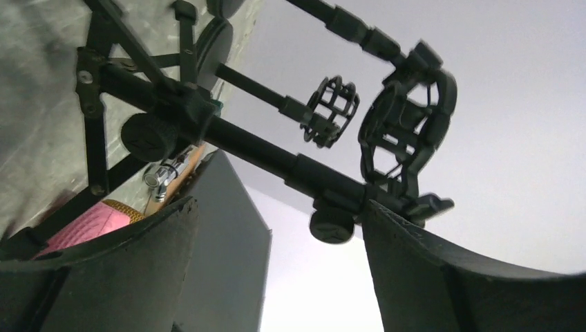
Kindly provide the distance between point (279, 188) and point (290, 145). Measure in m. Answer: 0.253 m
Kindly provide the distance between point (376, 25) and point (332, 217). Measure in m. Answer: 0.489 m
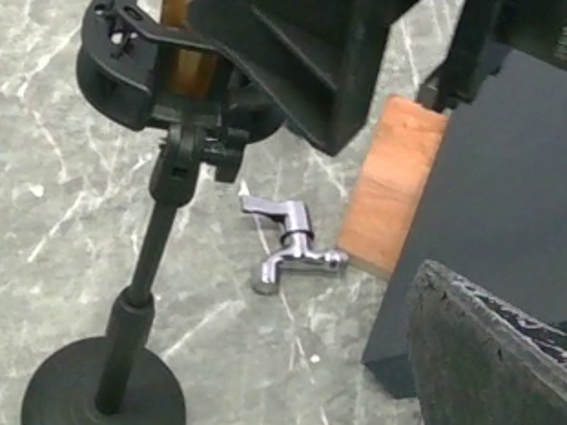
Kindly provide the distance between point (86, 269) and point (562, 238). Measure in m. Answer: 0.340 m
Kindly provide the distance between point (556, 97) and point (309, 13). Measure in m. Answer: 0.481 m
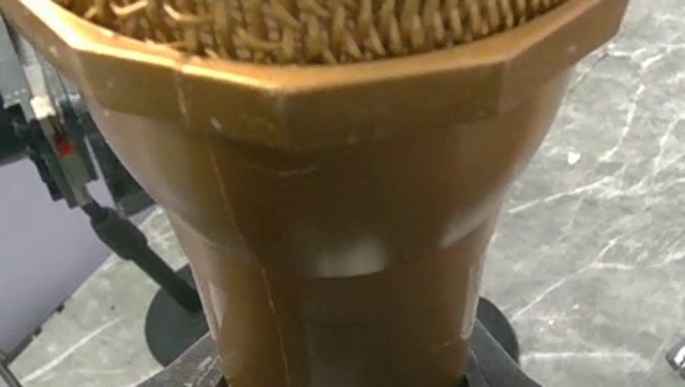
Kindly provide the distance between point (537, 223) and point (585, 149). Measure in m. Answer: 0.078 m
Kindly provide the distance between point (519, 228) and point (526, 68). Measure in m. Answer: 0.555 m
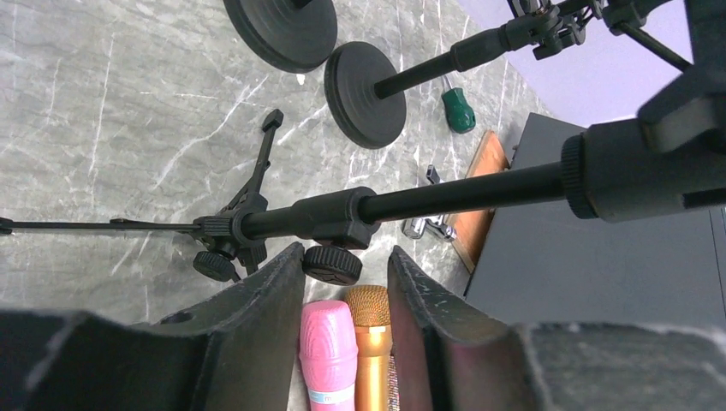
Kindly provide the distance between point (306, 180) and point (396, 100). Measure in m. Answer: 0.148 m
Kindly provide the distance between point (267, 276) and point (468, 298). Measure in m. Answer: 0.358 m
